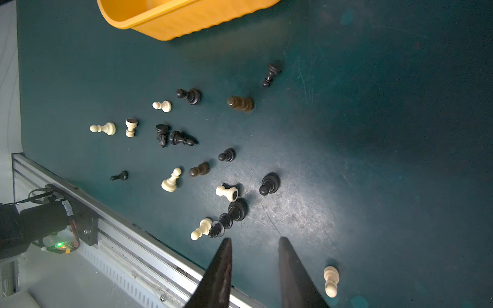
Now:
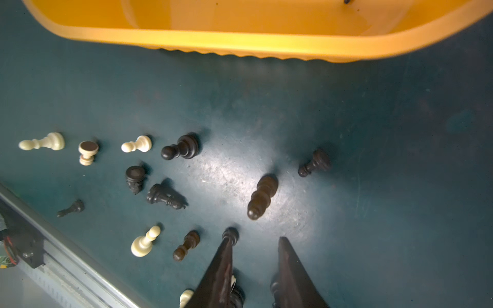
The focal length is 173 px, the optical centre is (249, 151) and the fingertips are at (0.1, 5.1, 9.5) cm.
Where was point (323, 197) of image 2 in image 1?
[283, 99]
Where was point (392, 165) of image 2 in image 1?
[319, 59]
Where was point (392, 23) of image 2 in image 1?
out of view
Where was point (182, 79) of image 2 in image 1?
[186, 55]
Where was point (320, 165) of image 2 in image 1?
[274, 71]
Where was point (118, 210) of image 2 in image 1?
[152, 167]
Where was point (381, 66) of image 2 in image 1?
[295, 3]
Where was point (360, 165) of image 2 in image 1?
[300, 67]
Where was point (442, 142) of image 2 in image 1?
[342, 33]
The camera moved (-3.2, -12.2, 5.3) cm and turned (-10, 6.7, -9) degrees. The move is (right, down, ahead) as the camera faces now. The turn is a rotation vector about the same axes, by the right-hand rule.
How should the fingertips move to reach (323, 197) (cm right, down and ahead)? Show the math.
In image 1: (283, 99)
Lens distortion: small
Corrected for the turn = (283, 99) rotated by (10, -6.7, 9) degrees = (274, 70)
Disparity in y = 70 − 197 = -127 px
Pixels from centre = 70 − 151 = -81 px
Depth = (focal length × move down − pixels from centre × move ahead) / disparity = (173 × (-12.2) − (-81) × 5.3) / (-127) = (-2110.6 − (-429.3)) / (-127) = -1681.3 / (-127) = 13.2 cm
Right of the camera ≈ 5.6 cm
Down from the camera ≈ 3.3 cm
Offset = (right, down, depth) − fingertips = (5.6, 3.3, 13.2) − (0.1, 5.1, 9.5) = (5.5, -1.8, 3.7) cm
Would closing now pinch that exact spot? no
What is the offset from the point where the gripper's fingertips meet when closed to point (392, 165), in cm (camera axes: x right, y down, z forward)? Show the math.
In image 1: (319, 59)
Lens distortion: small
Corrected for the turn = (319, 59) rotated by (10, -6.7, 9) degrees = (319, 34)
Disparity in y = 34 − 165 = -131 px
Pixels from centre = 34 − 151 = -117 px
Depth = (focal length × move down − pixels from centre × move ahead) / disparity = (173 × (-12.2) − (-117) × 5.3) / (-131) = (-2110.6 − (-620.1)) / (-131) = -1490.5 / (-131) = 11.4 cm
Right of the camera = (x − centre x) × depth / focal length = (392 − 249) × 11.4 / 173 = 9.4 cm
Down from the camera = (y − centre y) × depth / focal length = (165 − 151) × 11.4 / 173 = 0.9 cm
Offset = (right, down, depth) − fingertips = (9.4, 0.9, 11.4) − (0.1, 5.1, 9.5) = (9.3, -4.2, 1.9) cm
Would closing now pinch that exact spot? no
